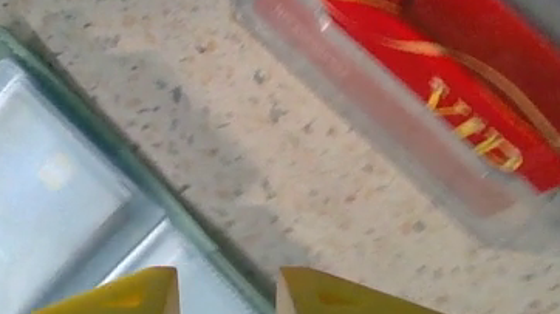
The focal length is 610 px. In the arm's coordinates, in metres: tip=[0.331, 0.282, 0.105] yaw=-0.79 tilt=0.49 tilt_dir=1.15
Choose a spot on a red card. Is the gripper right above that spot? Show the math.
Red card: at (542, 119)
Spot straight below the gripper: (284, 185)
Error right in the image ≈ 0.060 m
Error up in the image ≈ 0.024 m
Image right, in the arm's axes = (cos(yaw), sin(yaw)) = (cos(-0.79), sin(-0.79)) = (0.704, -0.710)
Image up, in the arm's axes = (-sin(yaw), cos(yaw)) = (0.710, 0.704)
Move = error right · image right + error up · image up = 0.060 · (0.704, -0.710) + 0.024 · (0.710, 0.704) = (0.059, -0.026) m
Target = tip + move = (0.331, 0.282) + (0.059, -0.026) = (0.390, 0.256) m
Distance to move = √(0.059² + (-0.026)²) = 0.064 m
Lined up (within 0.02 m)? 0.064 ≥ 0.02, so no
